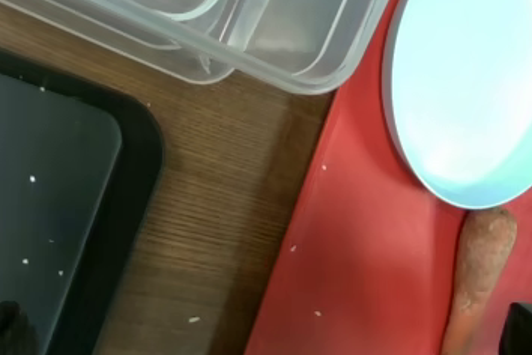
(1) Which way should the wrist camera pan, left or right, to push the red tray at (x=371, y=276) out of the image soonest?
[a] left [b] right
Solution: a
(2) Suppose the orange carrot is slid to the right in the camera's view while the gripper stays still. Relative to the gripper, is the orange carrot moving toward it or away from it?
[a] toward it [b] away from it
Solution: b
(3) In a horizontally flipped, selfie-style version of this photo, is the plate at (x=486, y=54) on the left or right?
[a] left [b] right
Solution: a
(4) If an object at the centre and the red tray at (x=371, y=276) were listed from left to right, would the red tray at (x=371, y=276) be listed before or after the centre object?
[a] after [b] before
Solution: a
